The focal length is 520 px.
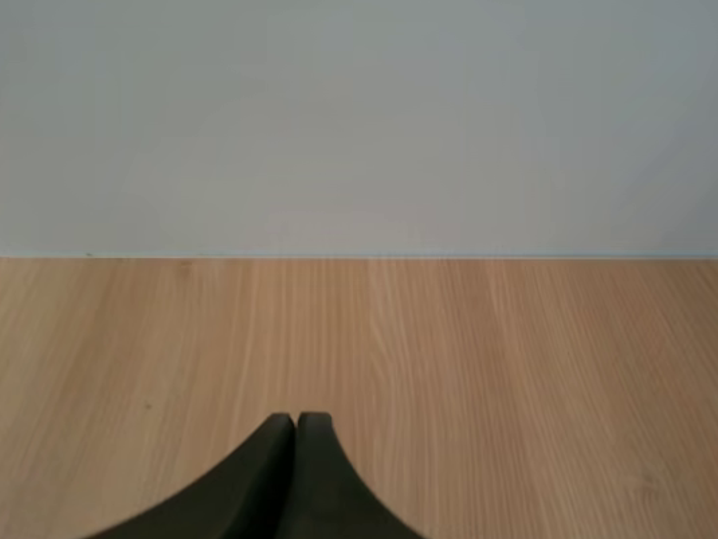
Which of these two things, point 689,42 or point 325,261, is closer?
point 689,42

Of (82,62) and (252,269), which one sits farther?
(252,269)

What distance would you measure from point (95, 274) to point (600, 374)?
36.3 centimetres

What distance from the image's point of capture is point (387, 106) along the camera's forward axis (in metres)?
0.287

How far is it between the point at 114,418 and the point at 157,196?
138 millimetres

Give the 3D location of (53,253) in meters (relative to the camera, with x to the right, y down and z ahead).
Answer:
(-0.215, -0.011, 0.363)

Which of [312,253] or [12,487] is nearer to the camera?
[12,487]

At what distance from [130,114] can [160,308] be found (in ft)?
0.456

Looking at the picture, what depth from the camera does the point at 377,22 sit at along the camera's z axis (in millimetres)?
254

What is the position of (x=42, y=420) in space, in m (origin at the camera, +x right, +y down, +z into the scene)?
(-0.189, 0.090, 0.304)

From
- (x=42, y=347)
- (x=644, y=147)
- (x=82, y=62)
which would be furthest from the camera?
(x=42, y=347)

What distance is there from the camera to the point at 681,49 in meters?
0.267

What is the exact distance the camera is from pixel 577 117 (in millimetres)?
294

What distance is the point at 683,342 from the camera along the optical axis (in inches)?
13.74

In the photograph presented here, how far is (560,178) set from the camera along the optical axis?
0.326 metres

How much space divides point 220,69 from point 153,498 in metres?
0.228

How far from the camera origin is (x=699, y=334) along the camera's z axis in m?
0.354

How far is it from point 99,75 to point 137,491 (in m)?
0.220

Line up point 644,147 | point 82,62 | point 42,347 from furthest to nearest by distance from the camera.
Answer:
1. point 42,347
2. point 644,147
3. point 82,62

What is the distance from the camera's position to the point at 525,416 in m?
0.309

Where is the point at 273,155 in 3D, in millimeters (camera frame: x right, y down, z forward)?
(-50, -67, 308)

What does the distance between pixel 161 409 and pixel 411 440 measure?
15.1cm

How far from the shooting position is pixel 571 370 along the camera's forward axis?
33.3cm
